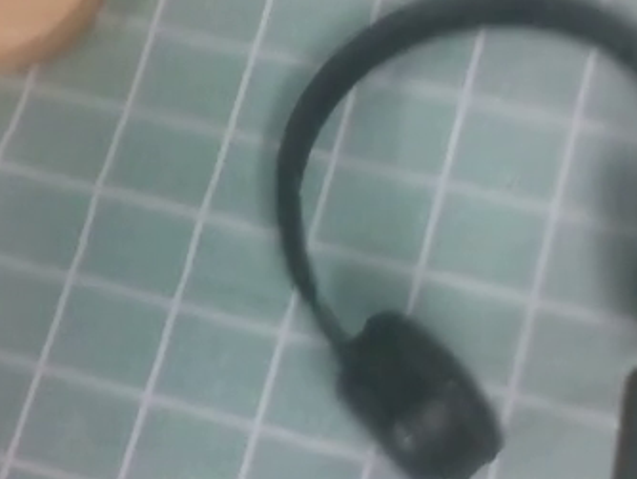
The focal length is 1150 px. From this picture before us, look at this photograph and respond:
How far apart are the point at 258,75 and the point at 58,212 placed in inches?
4.39

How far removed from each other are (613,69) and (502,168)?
69 millimetres

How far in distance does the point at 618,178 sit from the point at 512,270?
0.063 meters

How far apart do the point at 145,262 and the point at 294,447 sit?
0.344 ft

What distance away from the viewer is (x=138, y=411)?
0.485 meters

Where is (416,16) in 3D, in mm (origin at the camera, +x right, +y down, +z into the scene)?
(44, -101, 526)

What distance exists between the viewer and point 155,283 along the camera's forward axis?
0.503 m

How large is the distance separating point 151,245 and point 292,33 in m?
0.121

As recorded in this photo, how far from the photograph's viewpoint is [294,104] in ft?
1.724

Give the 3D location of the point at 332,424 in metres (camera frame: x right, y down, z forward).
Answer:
(0.006, 0.077, 0.480)

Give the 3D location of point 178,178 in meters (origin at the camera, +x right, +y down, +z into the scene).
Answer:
(-0.063, -0.028, 0.518)

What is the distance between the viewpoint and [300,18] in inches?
21.25

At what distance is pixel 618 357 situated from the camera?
485 mm

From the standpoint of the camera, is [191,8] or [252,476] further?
[191,8]

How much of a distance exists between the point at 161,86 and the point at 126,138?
0.030 m

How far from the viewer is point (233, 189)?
51.6 centimetres

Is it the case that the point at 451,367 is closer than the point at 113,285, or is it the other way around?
the point at 451,367

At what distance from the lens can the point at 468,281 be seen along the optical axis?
0.498 m

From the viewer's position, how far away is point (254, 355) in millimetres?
491

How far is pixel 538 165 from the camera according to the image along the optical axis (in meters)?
0.512
